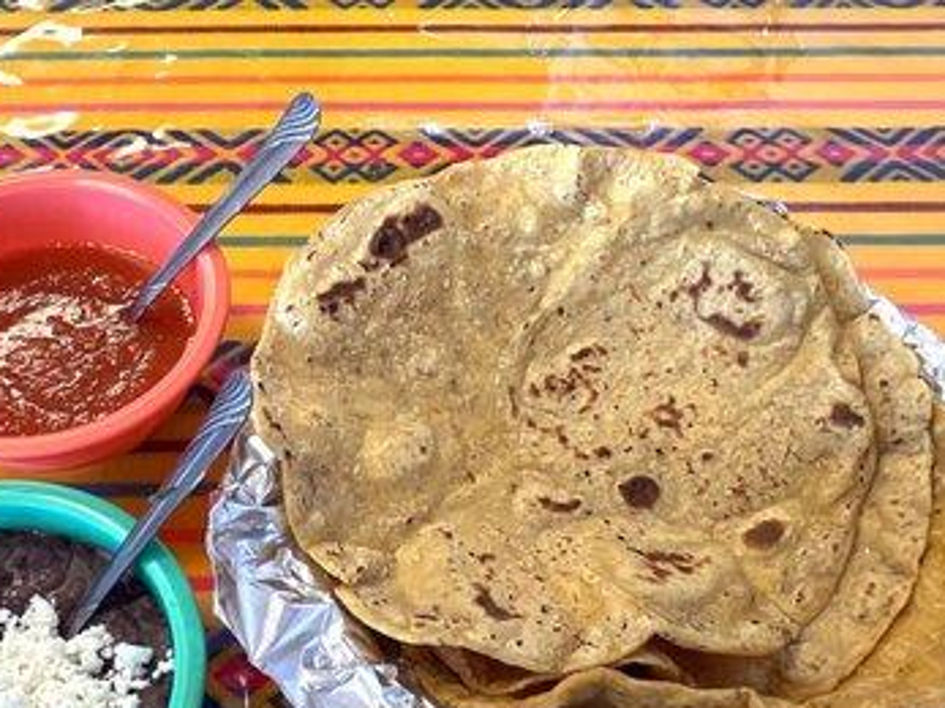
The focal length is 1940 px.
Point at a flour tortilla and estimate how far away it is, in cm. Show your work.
Location: (570, 409)
Endpoints: (254, 366), (875, 458)
Apparent span = √((875 - 254)² + (458 - 366)²) = 628 px
Real span ≈ 17.3 cm
Depth = focal length × real span / apparent span = 1940 × 17.3 / 628 = 53.4 cm
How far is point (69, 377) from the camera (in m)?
0.579
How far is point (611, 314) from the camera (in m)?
0.550
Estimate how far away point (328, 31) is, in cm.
74.9
